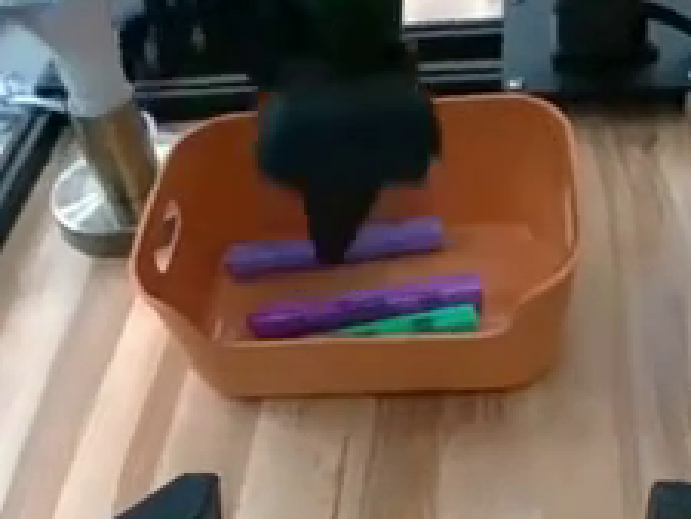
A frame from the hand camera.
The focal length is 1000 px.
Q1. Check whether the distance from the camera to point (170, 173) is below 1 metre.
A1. Yes

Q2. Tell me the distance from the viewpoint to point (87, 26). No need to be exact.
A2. Seen from the camera, point (87, 26) lies at a depth of 0.52 metres.

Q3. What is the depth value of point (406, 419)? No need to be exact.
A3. In this image, the depth of point (406, 419) is roughly 0.47 metres.

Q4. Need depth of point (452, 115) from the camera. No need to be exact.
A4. Seen from the camera, point (452, 115) lies at a depth of 0.52 metres.

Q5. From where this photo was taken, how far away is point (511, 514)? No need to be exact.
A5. The z-distance from the camera to point (511, 514) is 0.42 metres.

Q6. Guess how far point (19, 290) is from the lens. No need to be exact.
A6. Along the camera's viewing axis, point (19, 290) is 0.59 metres out.

